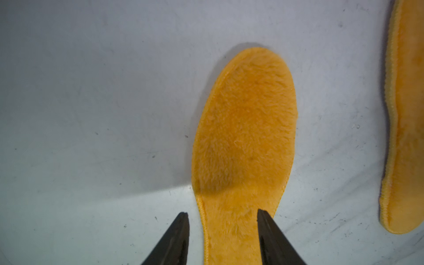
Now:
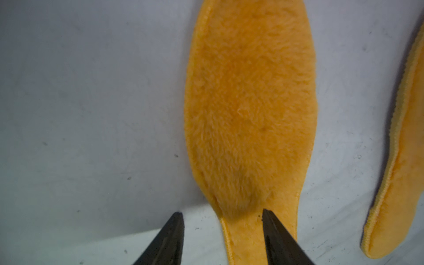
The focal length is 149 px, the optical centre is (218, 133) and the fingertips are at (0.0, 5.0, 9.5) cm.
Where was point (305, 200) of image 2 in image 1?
[307, 171]
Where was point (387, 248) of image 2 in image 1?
[410, 222]
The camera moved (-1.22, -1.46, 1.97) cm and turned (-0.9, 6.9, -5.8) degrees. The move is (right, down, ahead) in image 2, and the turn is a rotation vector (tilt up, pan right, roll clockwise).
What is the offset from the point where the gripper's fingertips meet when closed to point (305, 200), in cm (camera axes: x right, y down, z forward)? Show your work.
Match in image 1: (307, 171)
Lens distortion: small
With the camera's turn undone = (307, 171) rotated by (0.9, -6.9, 5.8) degrees = (280, 174)
Parallax in y = 174 - 200 = -26 px
Pixels from centre = 174 - 133 = 41 px
Depth = (focal length · move down - pixels from centre · move ahead) / parallax = (149 · (-1.46) - 41 · 1.97) / (-26) = (-217.54 - 80.77) / (-26) = -298.31 / (-26) = 11.5 cm
Right of the camera ≈ 6.7 cm
Down from the camera ≈ 4.8 cm
Offset = (right, down, depth) - fingertips = (6.7, 4.8, 11.5) - (0.0, 5.0, 9.5) = (6.7, -0.2, 2.0) cm
Between the fingers? no
